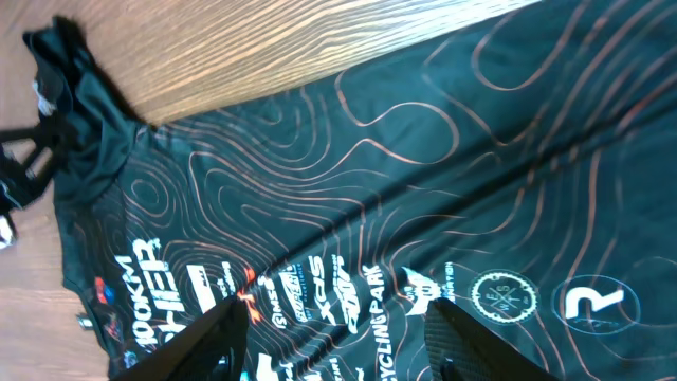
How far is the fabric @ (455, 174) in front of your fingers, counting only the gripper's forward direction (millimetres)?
143

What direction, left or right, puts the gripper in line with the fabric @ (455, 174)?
right

